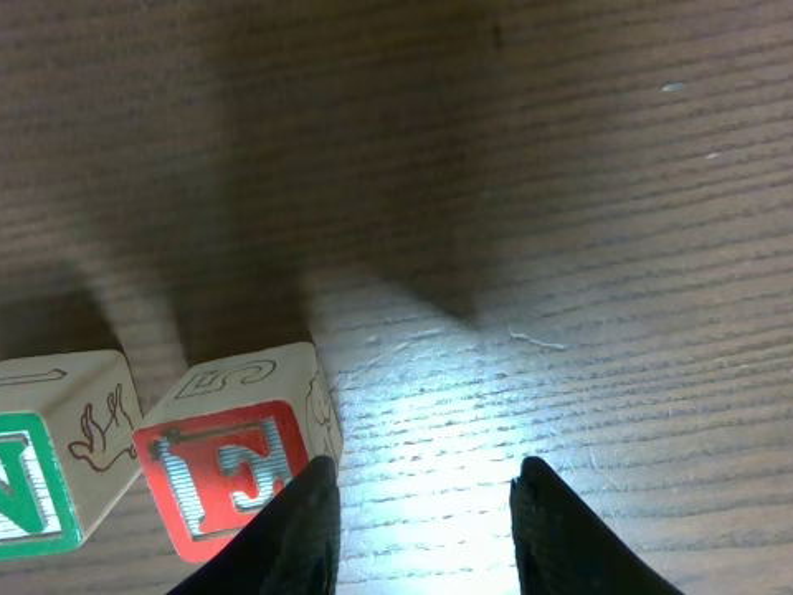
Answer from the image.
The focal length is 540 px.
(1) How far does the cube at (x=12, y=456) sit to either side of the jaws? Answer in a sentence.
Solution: The lateral shift required before the jaws line up with the cube at (x=12, y=456) is 2.8 inches left.
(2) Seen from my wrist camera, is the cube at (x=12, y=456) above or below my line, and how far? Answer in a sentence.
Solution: In the eye-in-hand camera, the up/down gap between the gripper's aim and the cube at (x=12, y=456) is 0.2 inches up.
